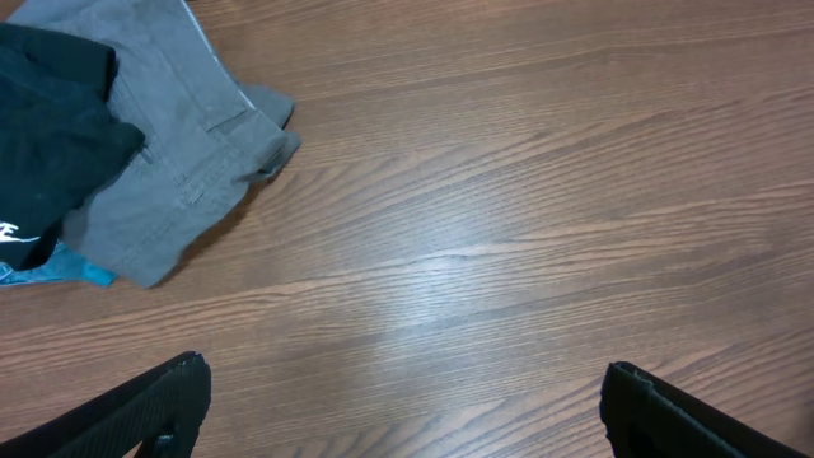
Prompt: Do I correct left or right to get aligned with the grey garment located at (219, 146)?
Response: left

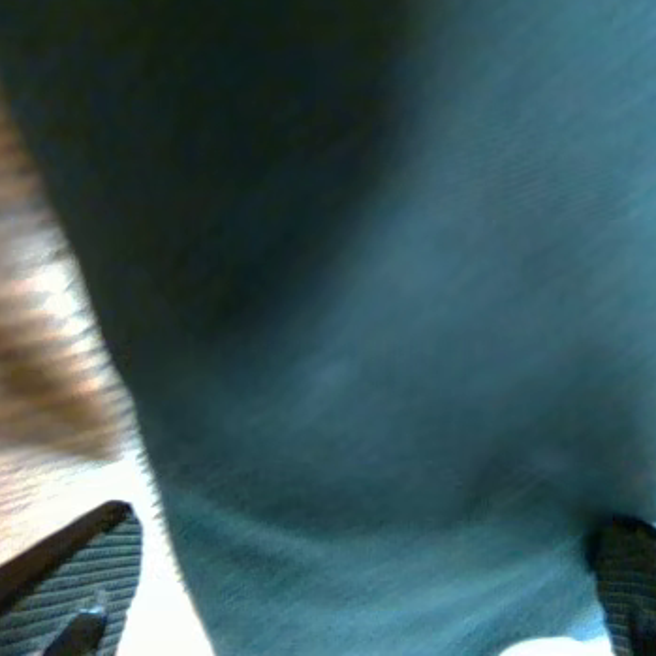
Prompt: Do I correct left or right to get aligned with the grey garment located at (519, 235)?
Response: right

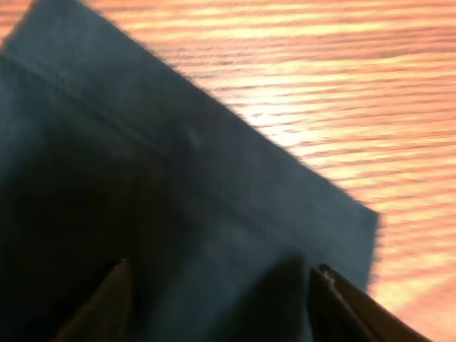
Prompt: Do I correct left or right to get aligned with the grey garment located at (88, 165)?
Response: left

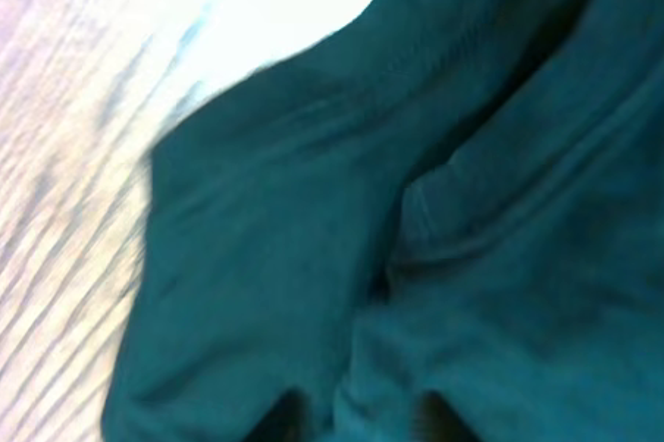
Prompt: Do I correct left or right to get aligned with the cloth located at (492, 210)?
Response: right

